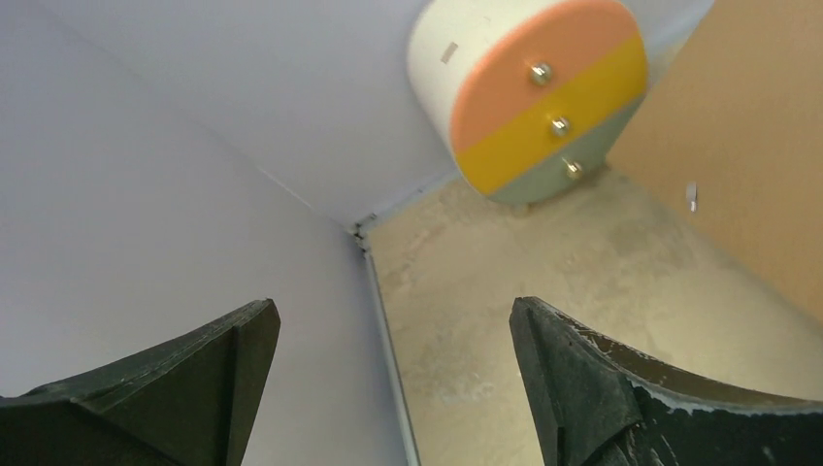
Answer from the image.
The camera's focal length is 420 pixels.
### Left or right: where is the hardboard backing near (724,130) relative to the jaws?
right

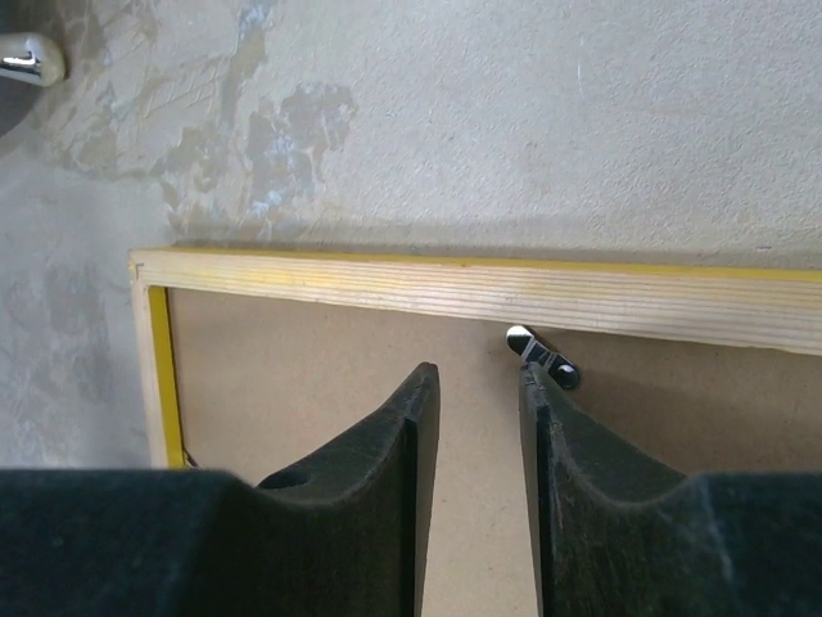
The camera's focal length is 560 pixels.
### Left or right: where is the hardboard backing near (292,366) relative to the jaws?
left

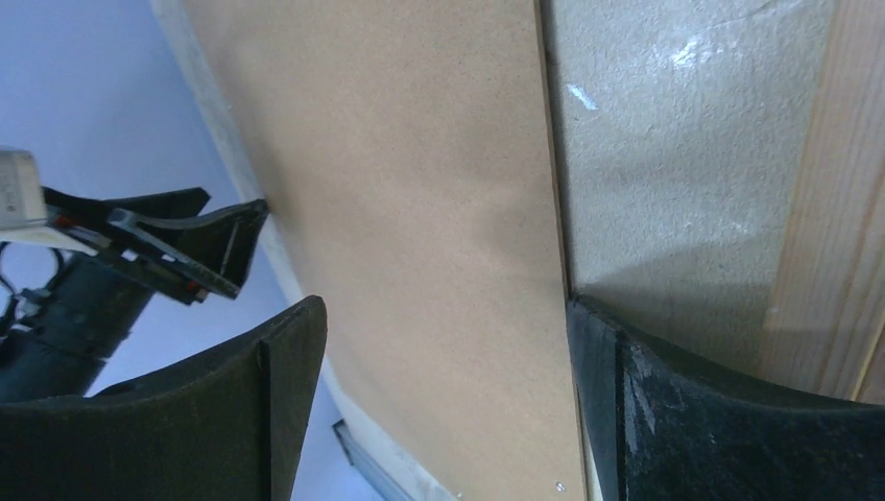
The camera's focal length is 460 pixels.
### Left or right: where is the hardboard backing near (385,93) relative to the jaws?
left

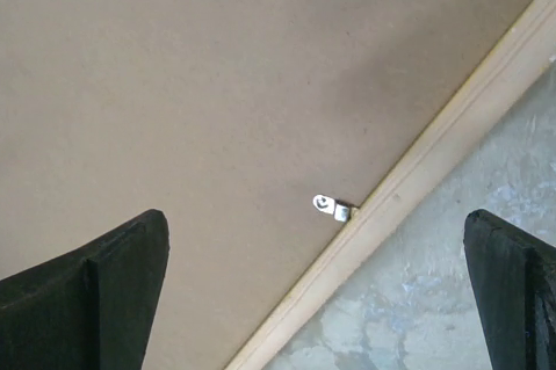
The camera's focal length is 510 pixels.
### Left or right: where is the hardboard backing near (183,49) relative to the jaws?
left

